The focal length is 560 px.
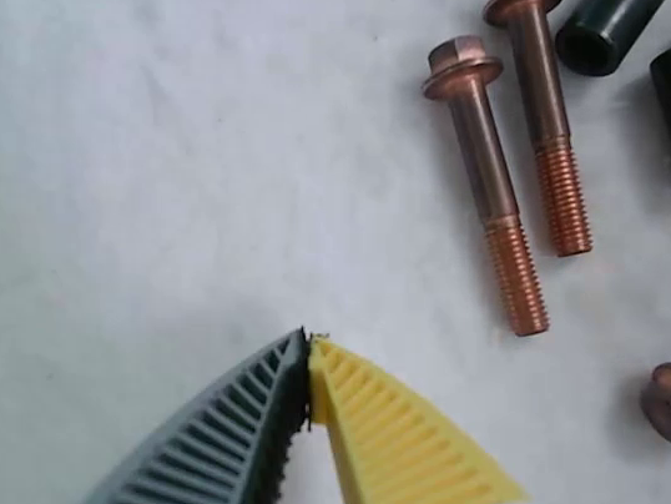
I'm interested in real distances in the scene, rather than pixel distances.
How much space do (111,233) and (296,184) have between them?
0.055 meters

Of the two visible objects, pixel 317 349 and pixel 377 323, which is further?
pixel 377 323

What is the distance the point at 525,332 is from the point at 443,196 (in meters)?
0.043

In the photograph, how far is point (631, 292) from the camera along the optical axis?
148mm

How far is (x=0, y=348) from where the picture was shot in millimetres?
162

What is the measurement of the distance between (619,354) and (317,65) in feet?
0.383

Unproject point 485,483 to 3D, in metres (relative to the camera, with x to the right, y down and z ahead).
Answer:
(0.023, 0.035, 0.084)

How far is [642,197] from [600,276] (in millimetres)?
25

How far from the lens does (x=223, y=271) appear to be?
16.1 cm

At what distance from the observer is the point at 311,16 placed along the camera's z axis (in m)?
0.170

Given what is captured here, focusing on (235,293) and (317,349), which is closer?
(317,349)

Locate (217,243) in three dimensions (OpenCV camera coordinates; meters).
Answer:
(-0.034, -0.002, 0.161)

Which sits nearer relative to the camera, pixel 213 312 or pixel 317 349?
pixel 317 349

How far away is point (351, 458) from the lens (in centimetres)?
9.2

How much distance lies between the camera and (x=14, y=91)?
172mm

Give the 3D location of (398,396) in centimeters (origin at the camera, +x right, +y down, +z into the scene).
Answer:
(1.2, 2.8, 10.7)

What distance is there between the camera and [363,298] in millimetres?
155

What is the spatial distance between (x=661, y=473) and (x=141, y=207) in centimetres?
15.7

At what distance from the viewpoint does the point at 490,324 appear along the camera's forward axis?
5.92 inches

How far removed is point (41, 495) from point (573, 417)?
144 mm

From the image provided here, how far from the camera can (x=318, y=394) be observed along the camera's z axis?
11.7cm
